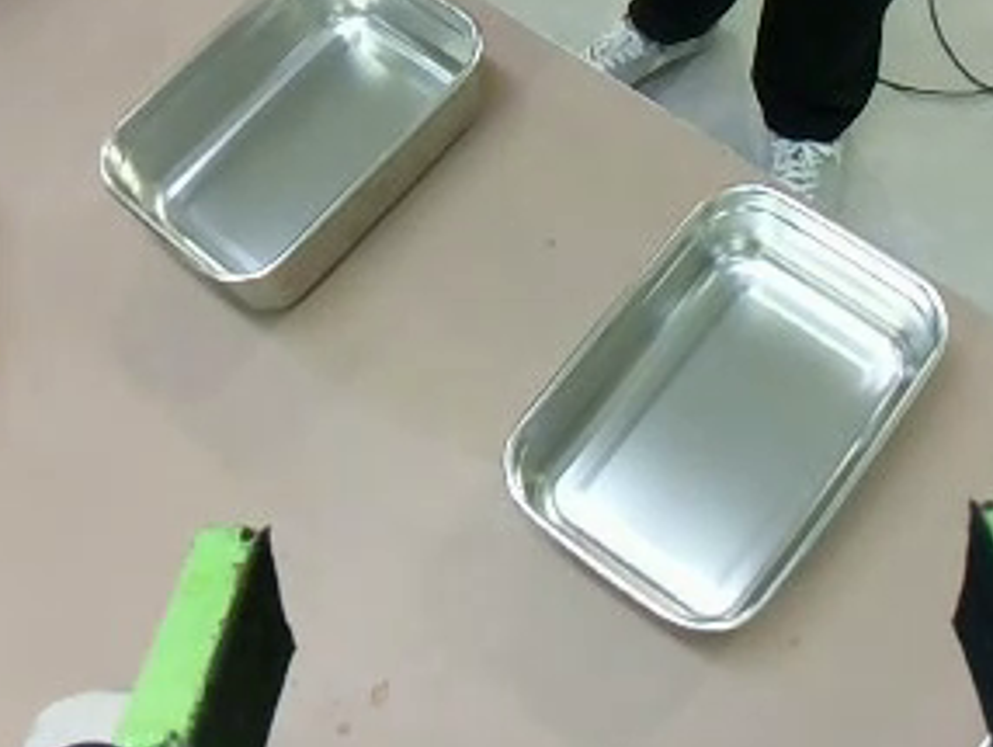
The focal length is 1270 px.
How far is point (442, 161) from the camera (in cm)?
65.4
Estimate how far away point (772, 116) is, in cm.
141.0
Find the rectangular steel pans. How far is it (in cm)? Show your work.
Location: (723, 401)
Edge pixels: (599, 575), (853, 236)
Size in the image = √((853 − 599)² + (575 − 236)²) = 424 px
Real size ≈ 19.0 cm
Depth = focal length × real size / size in the image = 1270 × 19.0 / 424 = 56.9 cm
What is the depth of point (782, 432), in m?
0.563
